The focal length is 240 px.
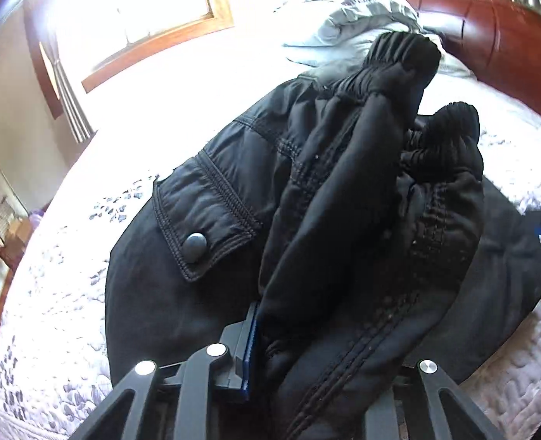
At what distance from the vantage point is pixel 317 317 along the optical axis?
8.3cm

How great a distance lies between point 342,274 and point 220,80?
3.256 feet

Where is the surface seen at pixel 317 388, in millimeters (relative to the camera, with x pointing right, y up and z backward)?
(14, -52, -60)

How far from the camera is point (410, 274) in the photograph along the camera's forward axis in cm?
6.1

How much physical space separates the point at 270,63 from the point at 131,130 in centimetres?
64.8

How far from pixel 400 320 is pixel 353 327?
0.01 metres

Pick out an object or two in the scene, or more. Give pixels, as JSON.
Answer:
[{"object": "bunched waistband", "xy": [404, 60]}]

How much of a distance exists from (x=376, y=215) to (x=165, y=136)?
1.940 feet

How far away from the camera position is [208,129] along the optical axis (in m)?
0.49

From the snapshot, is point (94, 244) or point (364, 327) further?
point (94, 244)

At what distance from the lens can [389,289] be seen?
0.06m

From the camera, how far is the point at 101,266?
0.25 meters

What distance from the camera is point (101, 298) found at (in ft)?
0.69

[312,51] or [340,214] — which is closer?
[340,214]

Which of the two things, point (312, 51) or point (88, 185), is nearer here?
point (88, 185)

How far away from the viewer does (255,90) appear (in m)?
0.64

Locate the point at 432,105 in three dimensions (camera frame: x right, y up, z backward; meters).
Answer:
(0.366, 0.281, -0.410)

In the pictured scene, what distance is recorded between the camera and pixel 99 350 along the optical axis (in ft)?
0.54
